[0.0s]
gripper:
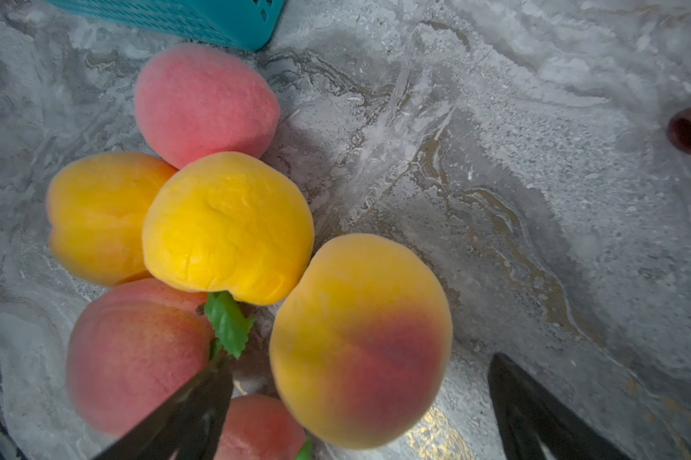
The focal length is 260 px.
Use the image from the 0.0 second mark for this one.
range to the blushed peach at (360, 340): 8.8cm.
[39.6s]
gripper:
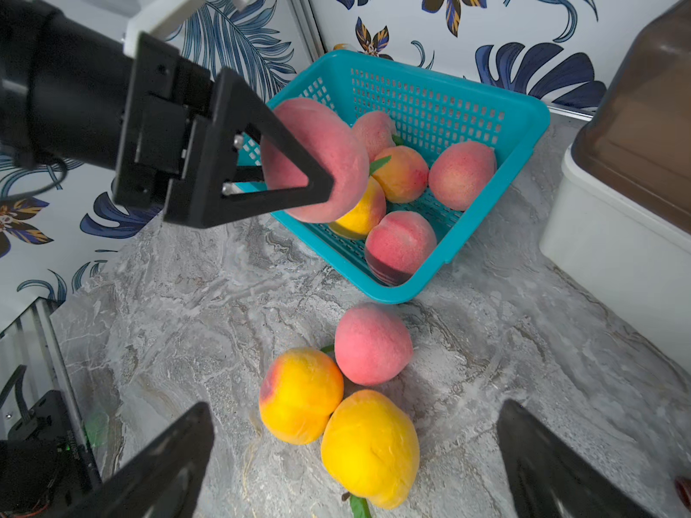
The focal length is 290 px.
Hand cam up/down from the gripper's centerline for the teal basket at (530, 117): Up.
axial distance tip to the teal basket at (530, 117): 26.4cm.
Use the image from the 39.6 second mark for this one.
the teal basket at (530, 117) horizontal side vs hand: Right.
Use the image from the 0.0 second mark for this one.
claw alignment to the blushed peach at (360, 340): Left: 0.2cm and up: 1.5cm.
